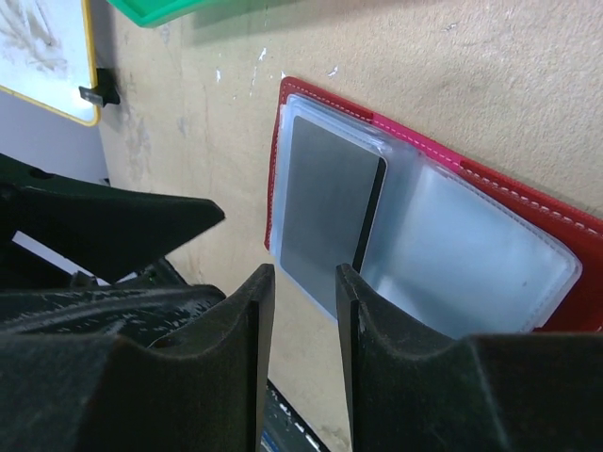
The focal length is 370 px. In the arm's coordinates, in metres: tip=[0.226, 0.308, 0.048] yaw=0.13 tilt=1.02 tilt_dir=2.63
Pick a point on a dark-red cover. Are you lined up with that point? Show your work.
Dark-red cover: pixel (577, 228)
Where the gripper would land if lowered vertically: (343, 257)
Error right in the picture ≈ 0.078 m
Error up in the picture ≈ 0.032 m
Picture right, in the arm's axes = (cos(yaw), sin(yaw)) = (cos(0.13), sin(0.13)) = (0.992, 0.130)
Picture up, in the arm's axes = (-sin(yaw), cos(yaw)) = (-0.130, 0.992)
Move = error right * picture right + error up * picture up = 0.078 * (0.992, 0.130) + 0.032 * (-0.130, 0.992) = (0.073, 0.042) m
Goal = tip + move = (0.226, 0.308) + (0.073, 0.042) = (0.299, 0.350) m
Distance to move = sqrt(0.073^2 + 0.042^2) = 0.084 m
Lined up (within 0.02 m)? 0.084 >= 0.02, so no
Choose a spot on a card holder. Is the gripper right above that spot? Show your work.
Card holder: pixel (361, 200)
Where the gripper would land if lowered vertically: (343, 257)
Error right in the picture ≈ 0.011 m
Error up in the picture ≈ 0.028 m
Picture right, in the arm's axes = (cos(yaw), sin(yaw)) = (cos(0.13), sin(0.13)) = (0.992, 0.130)
Picture up, in the arm's axes = (-sin(yaw), cos(yaw)) = (-0.130, 0.992)
Move = error right * picture right + error up * picture up = 0.011 * (0.992, 0.130) + 0.028 * (-0.130, 0.992) = (0.007, 0.029) m
Goal = tip + move = (0.226, 0.308) + (0.007, 0.029) = (0.233, 0.337) m
Distance to move = sqrt(0.007^2 + 0.029^2) = 0.030 m
Lined up (within 0.02 m)? 0.030 >= 0.02, so no
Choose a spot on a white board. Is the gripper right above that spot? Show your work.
White board: pixel (47, 58)
Where the gripper would land if lowered vertically: (343, 257)
Error right in the picture ≈ -0.413 m
Error up in the picture ≈ 0.105 m
Picture right, in the arm's axes = (cos(yaw), sin(yaw)) = (cos(0.13), sin(0.13)) = (0.992, 0.130)
Picture up, in the arm's axes = (-sin(yaw), cos(yaw)) = (-0.130, 0.992)
Move = error right * picture right + error up * picture up = -0.413 * (0.992, 0.130) + 0.105 * (-0.130, 0.992) = (-0.423, 0.050) m
Goal = tip + move = (0.226, 0.308) + (-0.423, 0.050) = (-0.197, 0.358) m
Distance to move = sqrt((-0.423)^2 + 0.050^2) = 0.426 m
Lined up (within 0.02 m)? 0.426 >= 0.02, so no
